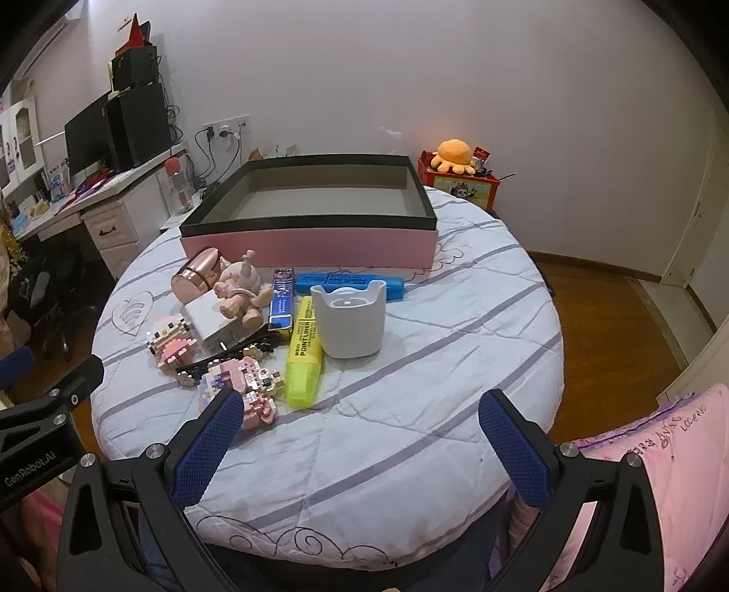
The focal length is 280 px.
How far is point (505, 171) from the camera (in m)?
1.144
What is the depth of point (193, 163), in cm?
111.1
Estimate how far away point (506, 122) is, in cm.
96.0
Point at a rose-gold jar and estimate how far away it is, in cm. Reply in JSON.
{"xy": [198, 274], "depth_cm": 23.7}
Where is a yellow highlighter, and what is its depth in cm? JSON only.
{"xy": [305, 348], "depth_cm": 21.0}
